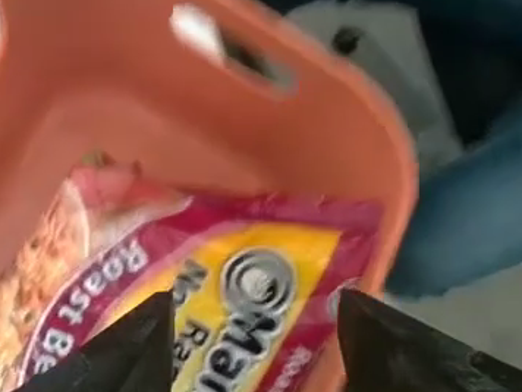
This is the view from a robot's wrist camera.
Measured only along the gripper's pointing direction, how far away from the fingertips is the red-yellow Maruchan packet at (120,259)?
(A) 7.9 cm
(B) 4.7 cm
B
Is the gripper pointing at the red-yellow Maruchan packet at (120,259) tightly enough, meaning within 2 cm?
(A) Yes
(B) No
B
